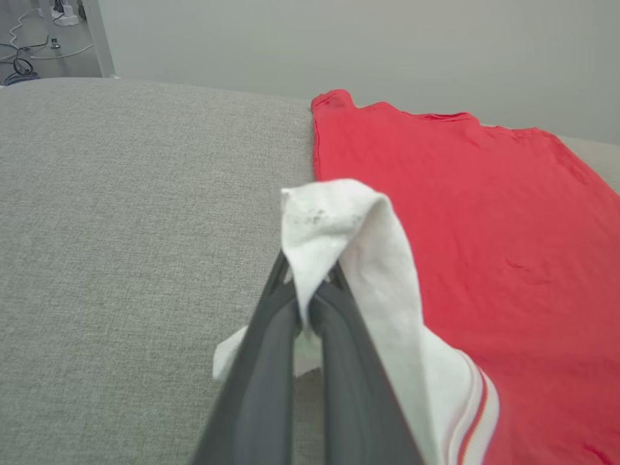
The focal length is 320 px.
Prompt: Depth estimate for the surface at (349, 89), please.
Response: 0.611 meters.

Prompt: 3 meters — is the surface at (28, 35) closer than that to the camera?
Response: Yes.

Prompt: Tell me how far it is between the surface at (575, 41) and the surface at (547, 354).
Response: 0.632 meters.

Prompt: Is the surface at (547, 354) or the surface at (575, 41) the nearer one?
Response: The surface at (547, 354).

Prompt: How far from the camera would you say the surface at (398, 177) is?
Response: 0.288 meters.

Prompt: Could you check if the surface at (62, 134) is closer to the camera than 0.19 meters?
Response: No.

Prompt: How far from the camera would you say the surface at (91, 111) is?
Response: 0.296 meters.

